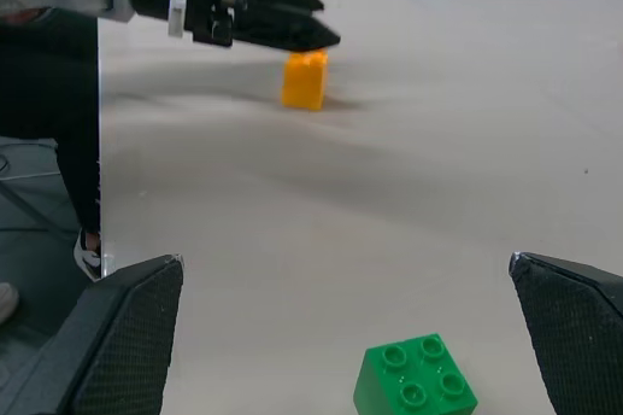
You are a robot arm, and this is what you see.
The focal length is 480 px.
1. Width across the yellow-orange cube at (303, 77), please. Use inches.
1.3 inches
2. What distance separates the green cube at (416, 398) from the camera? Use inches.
6.5 inches
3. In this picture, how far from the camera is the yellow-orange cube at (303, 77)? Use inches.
14.2 inches
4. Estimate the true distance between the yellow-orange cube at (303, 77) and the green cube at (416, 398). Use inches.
10.3 inches
